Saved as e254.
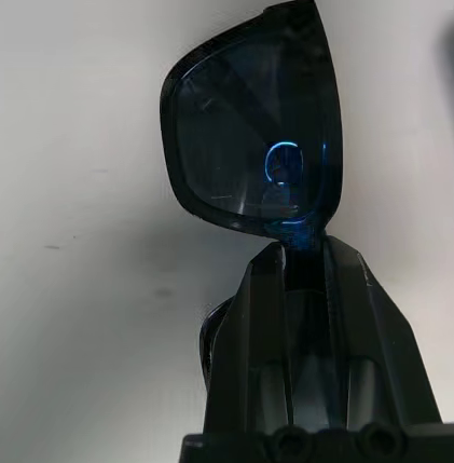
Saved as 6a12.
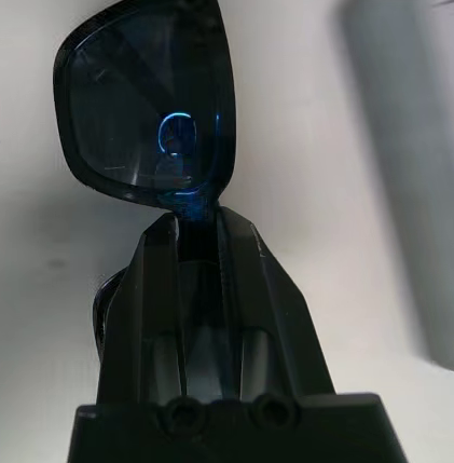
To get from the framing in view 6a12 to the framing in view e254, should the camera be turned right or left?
left

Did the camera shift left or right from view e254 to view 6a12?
right

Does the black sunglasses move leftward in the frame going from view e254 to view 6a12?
yes

